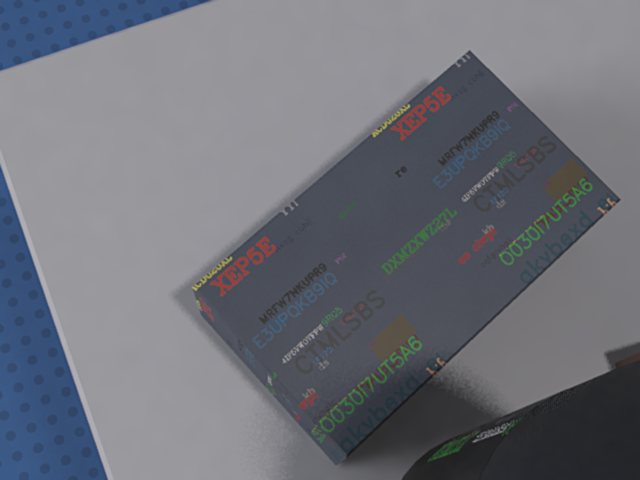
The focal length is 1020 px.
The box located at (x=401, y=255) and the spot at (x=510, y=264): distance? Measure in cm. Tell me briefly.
Just about 3.6 centimeters.
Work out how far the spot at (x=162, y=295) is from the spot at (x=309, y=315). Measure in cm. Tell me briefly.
My estimate is 7.3 centimeters.
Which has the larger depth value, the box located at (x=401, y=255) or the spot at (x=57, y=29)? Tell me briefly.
My answer is the spot at (x=57, y=29).
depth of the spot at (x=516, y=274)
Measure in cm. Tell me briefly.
Close to 33.0 centimeters.
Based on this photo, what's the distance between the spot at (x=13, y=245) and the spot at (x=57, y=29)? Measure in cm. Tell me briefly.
The distance is about 25.7 centimeters.
